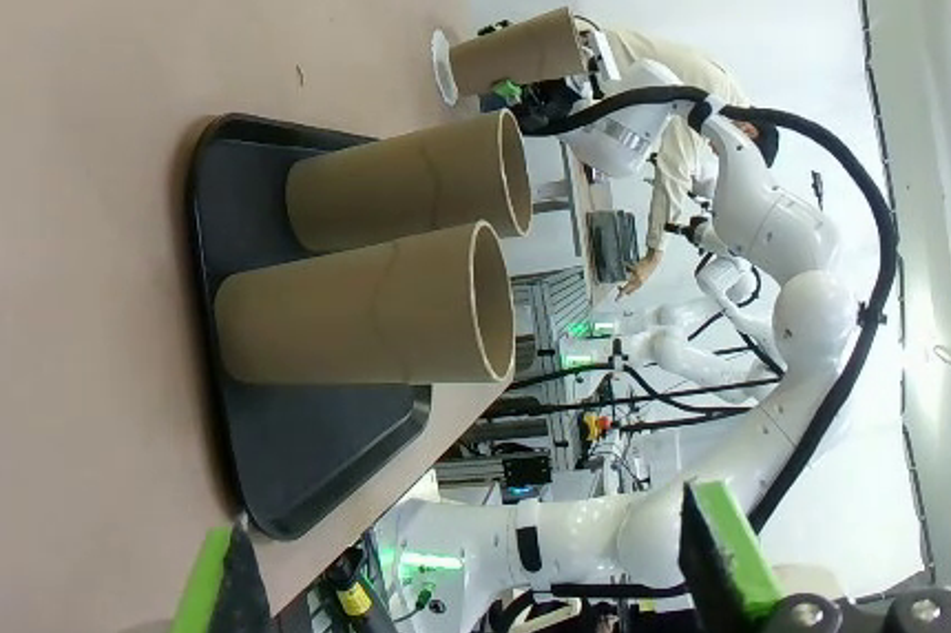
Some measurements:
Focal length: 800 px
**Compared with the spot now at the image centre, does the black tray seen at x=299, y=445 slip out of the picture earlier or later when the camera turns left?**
later

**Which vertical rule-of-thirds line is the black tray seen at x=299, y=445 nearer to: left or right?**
left

